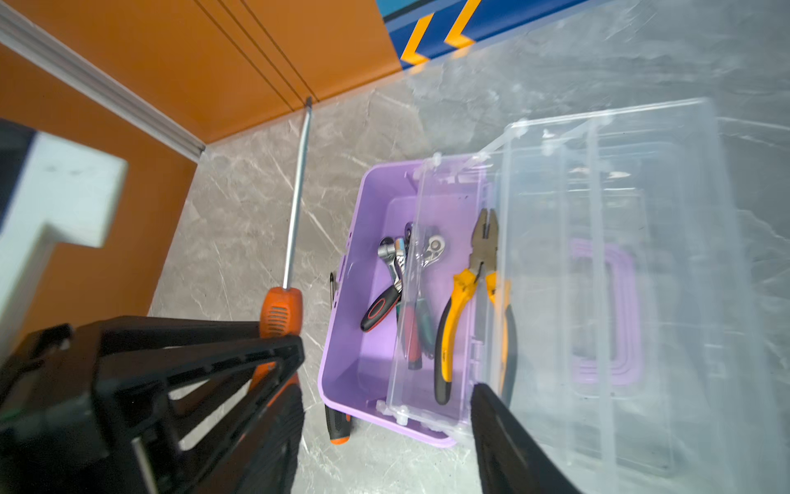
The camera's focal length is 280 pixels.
On which side, left or right, of the fingers is the orange screwdriver? -> left
From this vantage point, how far off is the orange screwdriver (cm)? Leave out the unit. -> 14.7
Approach-axis distance from fingertips to the purple carry handle at (x=626, y=366), please. Use cm. Leave out the unit. -> 11.2
What lateral offset separates the purple carry handle at (x=626, y=366) from the gripper's fingertips (cm)? Leave out the unit. Count right as positive. -> 22.1
